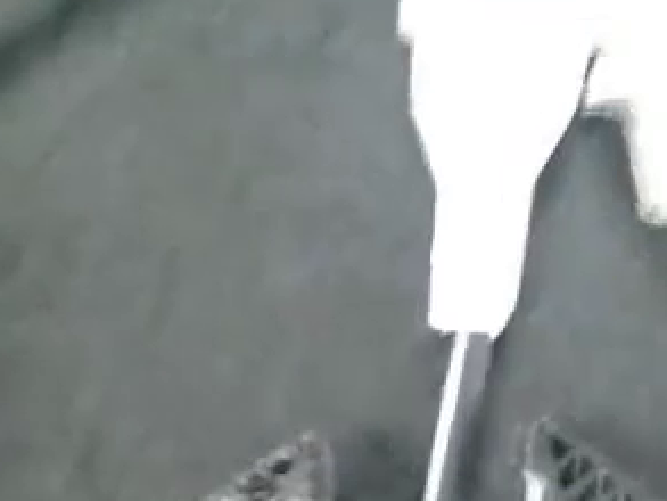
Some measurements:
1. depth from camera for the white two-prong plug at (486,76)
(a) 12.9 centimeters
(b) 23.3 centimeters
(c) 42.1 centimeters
a
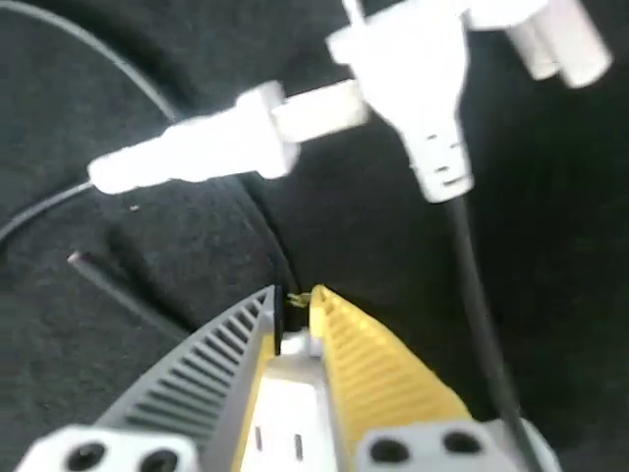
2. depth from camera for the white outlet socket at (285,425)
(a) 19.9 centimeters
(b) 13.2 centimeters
b
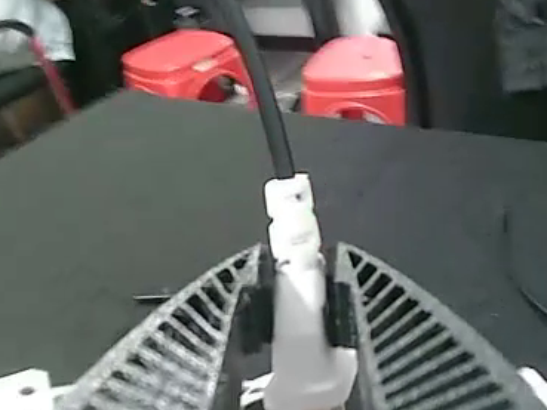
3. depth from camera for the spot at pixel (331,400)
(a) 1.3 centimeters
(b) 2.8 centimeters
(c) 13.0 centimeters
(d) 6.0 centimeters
c
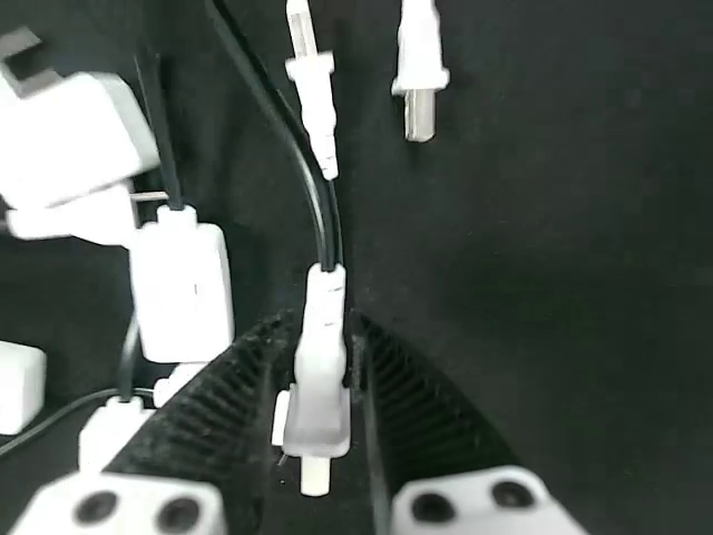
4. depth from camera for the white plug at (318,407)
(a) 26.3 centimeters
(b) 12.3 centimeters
b
